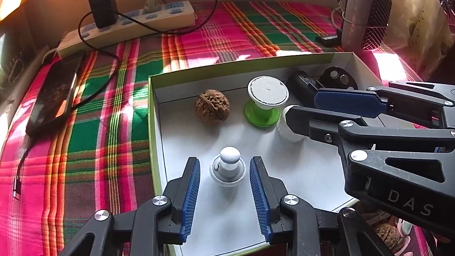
Would it be wrong to say the dark phone is in the left half of the picture? Return JSON.
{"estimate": "no"}

Which side should I shove the dark phone from, right or left, so it slides out of the frame across the more distant side edge? Return JSON.
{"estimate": "left"}

